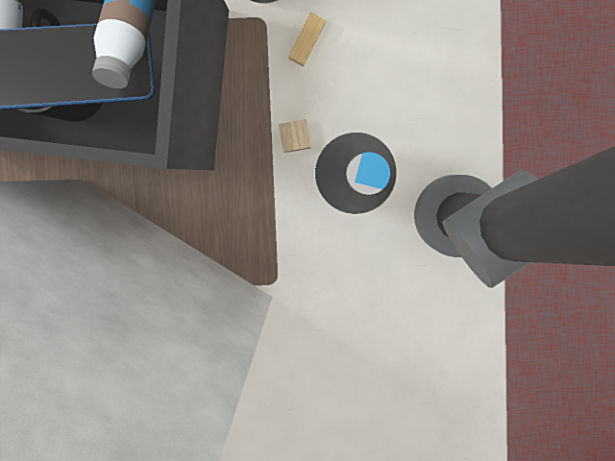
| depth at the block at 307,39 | 639 mm. |
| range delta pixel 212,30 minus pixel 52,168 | -102 mm. |
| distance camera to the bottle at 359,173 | 374 mm. |
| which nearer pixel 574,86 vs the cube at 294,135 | The cube at 294,135. |
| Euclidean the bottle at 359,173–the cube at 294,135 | 276 mm. |
